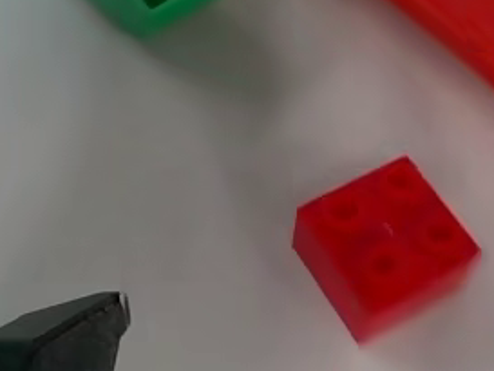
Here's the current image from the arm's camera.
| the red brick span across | 3.6 centimetres. |
